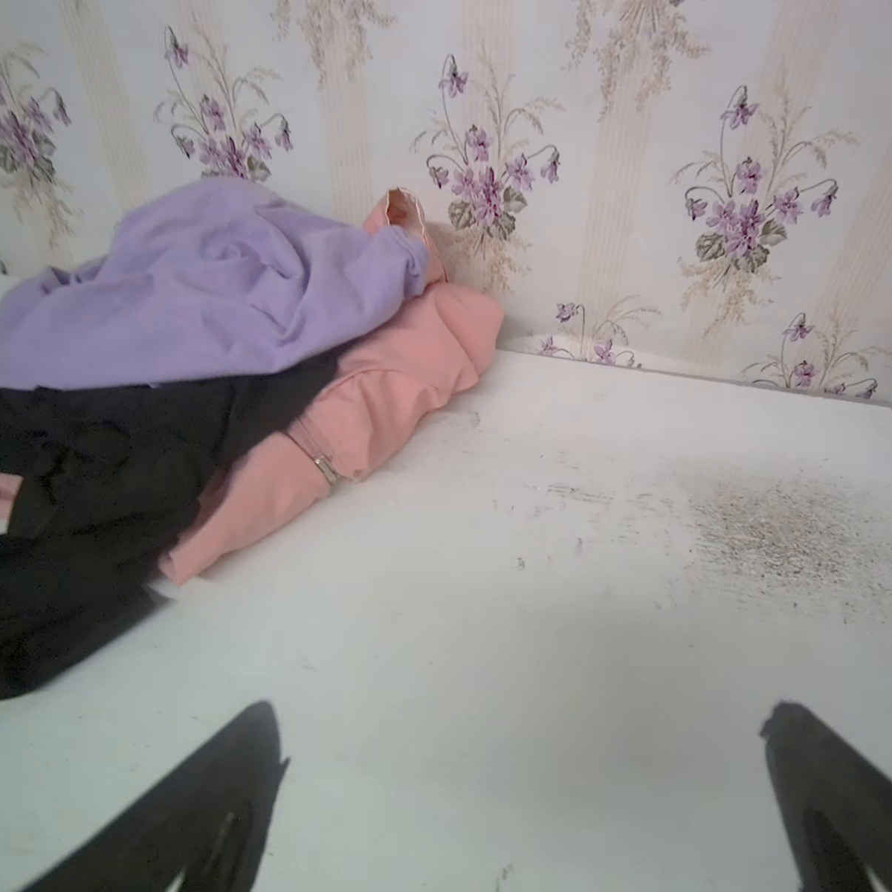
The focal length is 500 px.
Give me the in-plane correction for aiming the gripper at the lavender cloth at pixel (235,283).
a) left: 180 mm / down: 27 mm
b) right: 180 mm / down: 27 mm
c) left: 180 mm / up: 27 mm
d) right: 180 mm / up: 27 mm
c
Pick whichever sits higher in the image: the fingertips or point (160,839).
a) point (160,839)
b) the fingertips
b
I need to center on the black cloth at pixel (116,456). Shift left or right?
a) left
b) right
a
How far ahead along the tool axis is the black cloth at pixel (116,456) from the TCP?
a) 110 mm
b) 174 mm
b
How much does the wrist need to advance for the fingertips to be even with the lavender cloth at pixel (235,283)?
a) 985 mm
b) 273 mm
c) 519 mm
b
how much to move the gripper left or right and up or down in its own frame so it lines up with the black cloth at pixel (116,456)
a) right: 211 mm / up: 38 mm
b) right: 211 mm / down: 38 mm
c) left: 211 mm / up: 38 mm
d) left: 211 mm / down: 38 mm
d
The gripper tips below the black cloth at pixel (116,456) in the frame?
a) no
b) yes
b
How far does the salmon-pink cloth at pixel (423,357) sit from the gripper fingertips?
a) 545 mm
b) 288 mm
b
